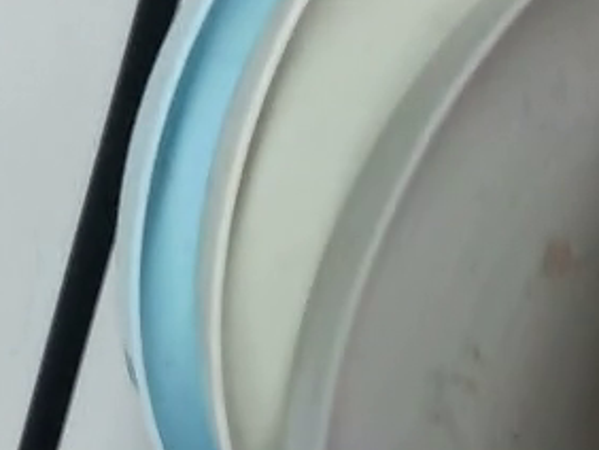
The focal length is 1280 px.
From where this photo was taken, how far away is the spot at x=88, y=81 (mm)? Tell me briefly.
Answer: Roughly 375 mm from the viewpoint.
Find the distance between the spot at x=1, y=204 and the camera. Report lengths in mm. Tell me briefly.
Answer: Close to 367 mm.
In this picture, how far from the camera is the spot at x=338, y=192 (mm)? Tell me briefly.
Answer: Depth: 202 mm.
How much distance lies between the spot at x=338, y=192 and the spot at x=69, y=402, point to point (mm)? Tell me briefly.
Answer: Somewhere around 218 mm.
